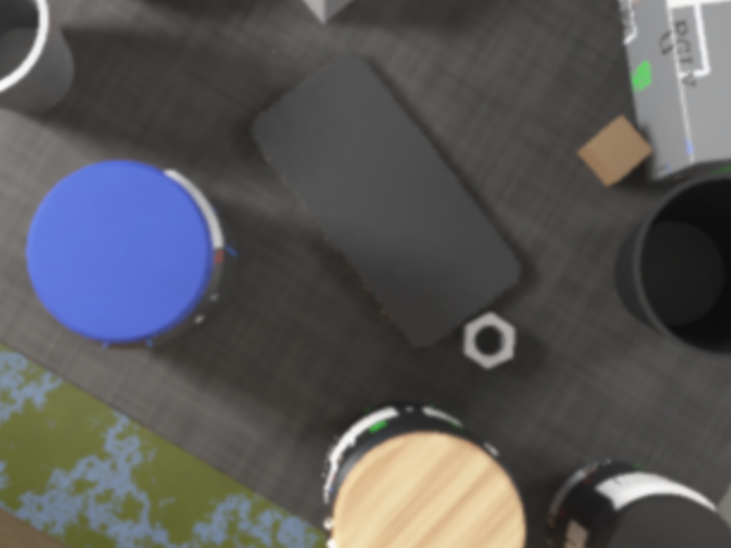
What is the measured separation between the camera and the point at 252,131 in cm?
58.3

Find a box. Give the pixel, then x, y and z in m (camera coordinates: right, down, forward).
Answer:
(713, 41), at (0.169, -0.113, 0.528)

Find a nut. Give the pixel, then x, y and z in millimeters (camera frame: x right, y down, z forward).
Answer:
(504, 333), at (74, 32, 578)

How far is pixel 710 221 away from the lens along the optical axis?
57.9cm

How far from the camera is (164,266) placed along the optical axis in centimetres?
47.7

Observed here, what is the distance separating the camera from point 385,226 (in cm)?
58.3

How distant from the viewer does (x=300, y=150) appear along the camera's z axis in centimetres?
58.3

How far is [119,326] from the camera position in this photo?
47.5 cm

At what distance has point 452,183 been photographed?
58.6 cm

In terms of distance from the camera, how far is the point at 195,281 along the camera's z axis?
47.7 cm
